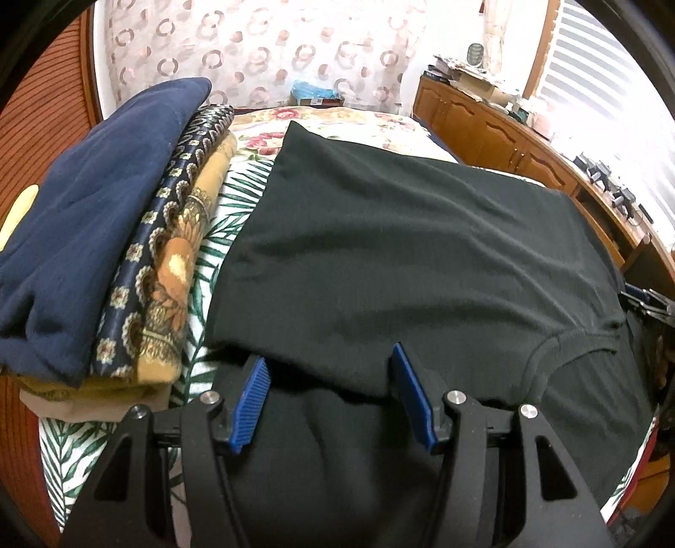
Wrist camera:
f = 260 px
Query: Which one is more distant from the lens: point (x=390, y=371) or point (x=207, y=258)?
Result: Point (x=207, y=258)
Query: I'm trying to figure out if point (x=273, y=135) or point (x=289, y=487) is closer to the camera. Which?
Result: Point (x=289, y=487)
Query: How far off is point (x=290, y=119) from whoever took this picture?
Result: Approximately 98.2 centimetres
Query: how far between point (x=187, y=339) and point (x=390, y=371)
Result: Approximately 10.7 centimetres
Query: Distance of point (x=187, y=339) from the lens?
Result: Approximately 12.2 centimetres
